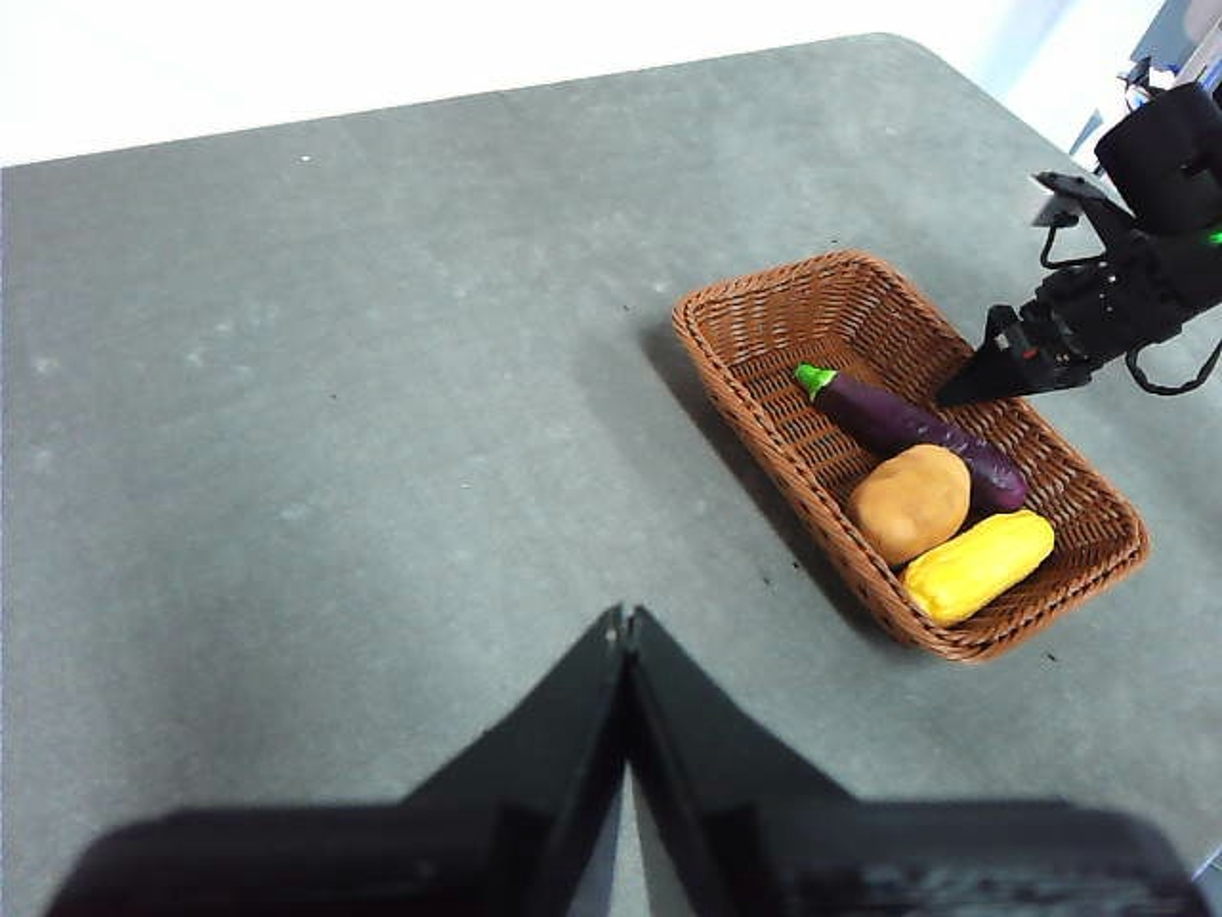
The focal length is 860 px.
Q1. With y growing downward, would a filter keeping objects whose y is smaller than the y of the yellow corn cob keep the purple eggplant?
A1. yes

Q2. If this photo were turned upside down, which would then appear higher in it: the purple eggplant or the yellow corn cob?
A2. the yellow corn cob

